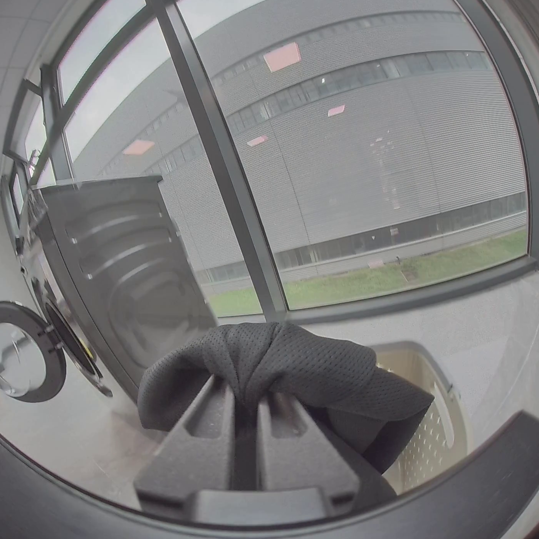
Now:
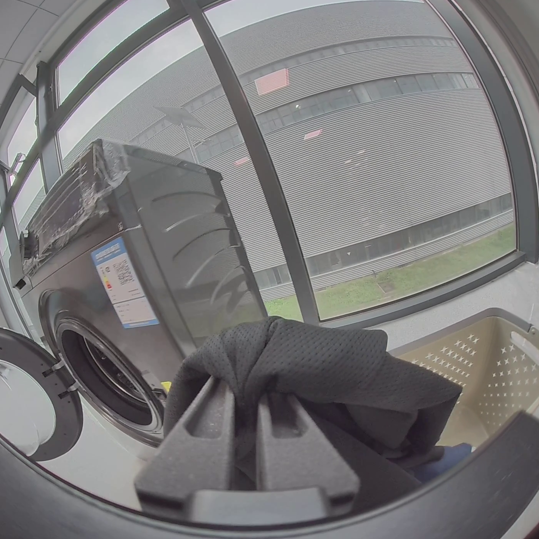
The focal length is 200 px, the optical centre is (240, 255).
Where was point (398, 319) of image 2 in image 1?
[367, 318]
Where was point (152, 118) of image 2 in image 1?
[133, 118]
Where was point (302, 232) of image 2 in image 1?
[266, 222]
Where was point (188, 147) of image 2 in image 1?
[162, 144]
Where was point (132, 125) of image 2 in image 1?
[119, 124]
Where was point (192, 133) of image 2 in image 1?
[164, 130]
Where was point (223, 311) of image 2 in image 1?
[127, 296]
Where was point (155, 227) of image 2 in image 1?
[67, 241]
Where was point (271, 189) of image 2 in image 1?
[225, 182]
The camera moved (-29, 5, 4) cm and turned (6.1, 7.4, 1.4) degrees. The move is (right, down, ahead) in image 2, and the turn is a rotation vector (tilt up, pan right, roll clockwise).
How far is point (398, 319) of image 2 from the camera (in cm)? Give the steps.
Same point in image 1: (367, 318)
Lens distortion: too large to triangulate
Estimated depth ≈ 80.2 cm
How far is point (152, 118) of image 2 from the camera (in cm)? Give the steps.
Same point in image 1: (133, 118)
Lens distortion: too large to triangulate
Estimated depth ≈ 89.1 cm
